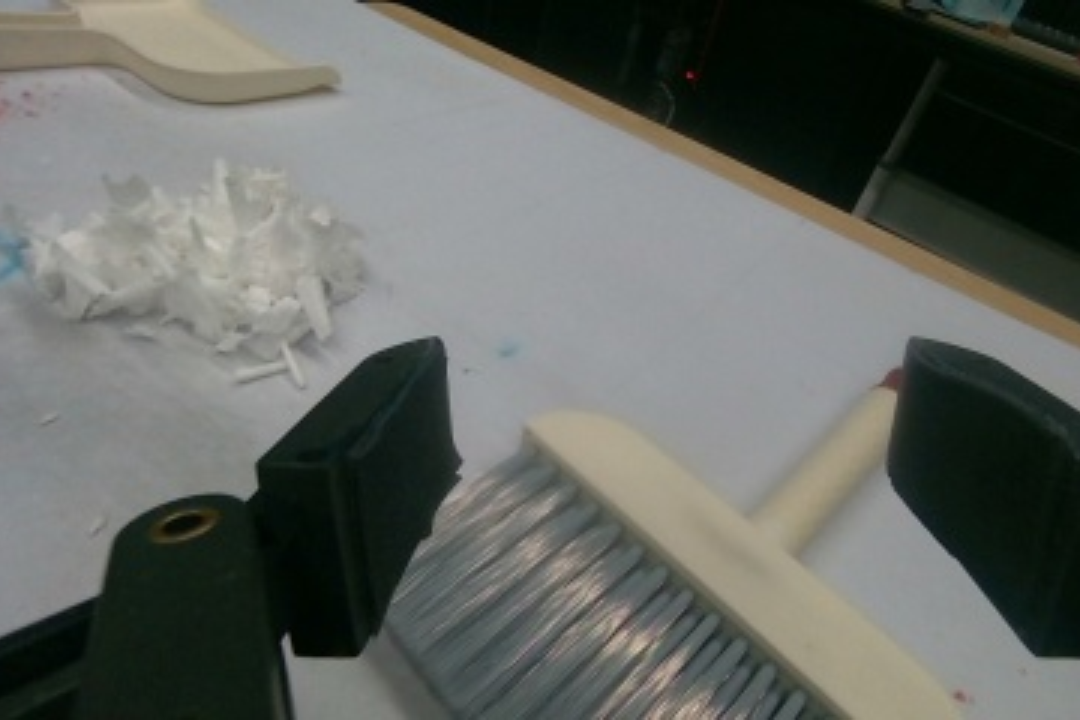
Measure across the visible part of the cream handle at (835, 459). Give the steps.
True size ≈ 2.1 cm
Endpoints: (820, 445), (859, 482)
Size in the image = √((859 - 820)² + (482 - 445)²) = 54 px
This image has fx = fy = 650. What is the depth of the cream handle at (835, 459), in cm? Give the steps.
Depth = focal length × true size / size in the image = 650 × 2.1 / 54 = 25.3 cm
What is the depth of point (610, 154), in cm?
45.9
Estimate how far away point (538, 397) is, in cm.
25.8
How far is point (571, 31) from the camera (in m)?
1.670
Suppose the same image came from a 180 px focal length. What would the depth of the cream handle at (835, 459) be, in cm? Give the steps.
Depth = focal length × true size / size in the image = 180 × 2.1 / 54 = 7.0 cm
